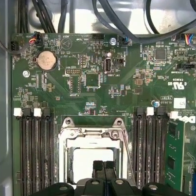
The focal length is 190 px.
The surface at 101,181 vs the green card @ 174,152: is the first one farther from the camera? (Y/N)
N
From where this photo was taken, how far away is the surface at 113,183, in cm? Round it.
11
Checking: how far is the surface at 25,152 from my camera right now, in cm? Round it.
21
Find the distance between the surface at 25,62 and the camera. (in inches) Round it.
8
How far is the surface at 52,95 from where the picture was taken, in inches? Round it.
8
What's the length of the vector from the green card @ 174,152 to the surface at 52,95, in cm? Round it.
14
